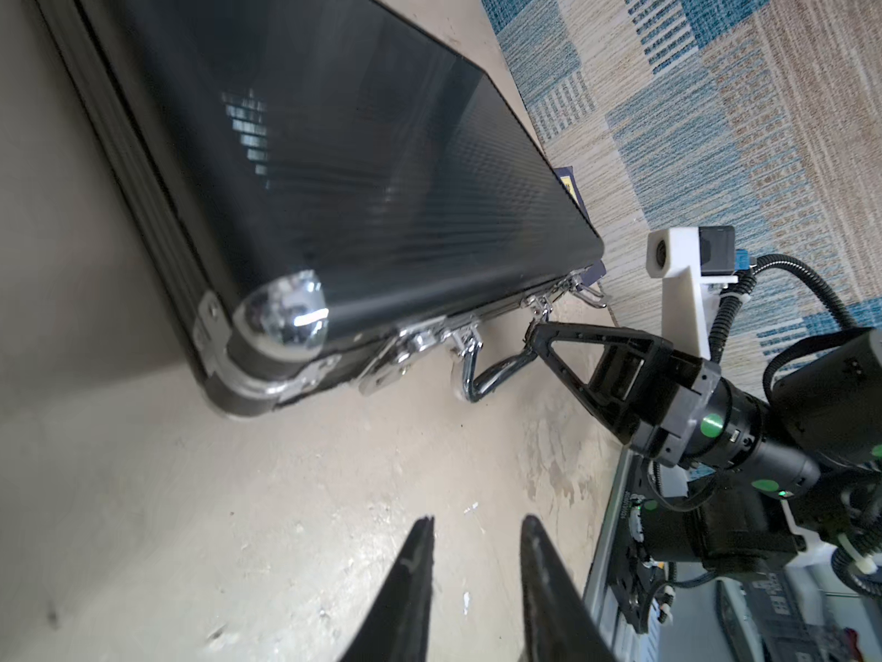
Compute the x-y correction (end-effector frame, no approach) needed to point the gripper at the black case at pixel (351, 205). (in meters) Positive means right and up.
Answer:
[-0.041, 0.065]
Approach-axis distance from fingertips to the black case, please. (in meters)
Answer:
0.060
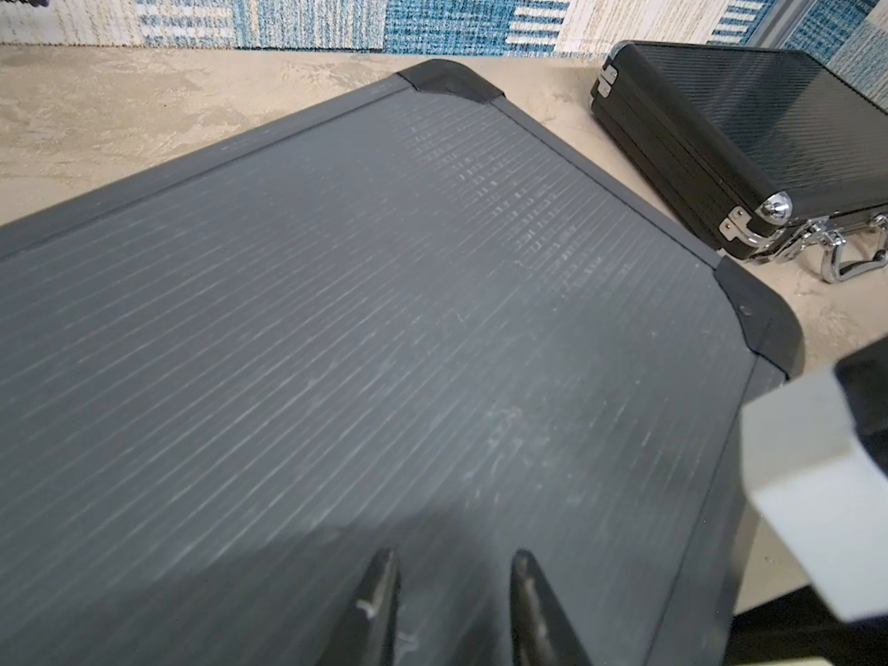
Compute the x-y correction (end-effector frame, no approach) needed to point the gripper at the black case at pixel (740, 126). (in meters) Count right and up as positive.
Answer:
[0.219, 0.047]
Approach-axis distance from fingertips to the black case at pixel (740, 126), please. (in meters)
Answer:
0.313
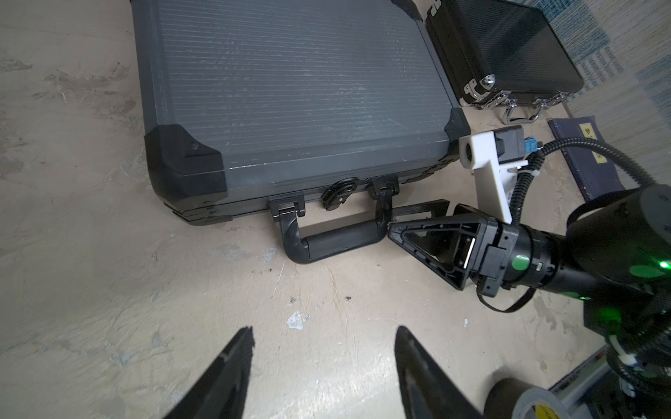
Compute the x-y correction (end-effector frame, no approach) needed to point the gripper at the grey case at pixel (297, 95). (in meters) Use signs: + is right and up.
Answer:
[-0.024, 0.075]
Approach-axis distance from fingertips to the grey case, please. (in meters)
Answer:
0.157
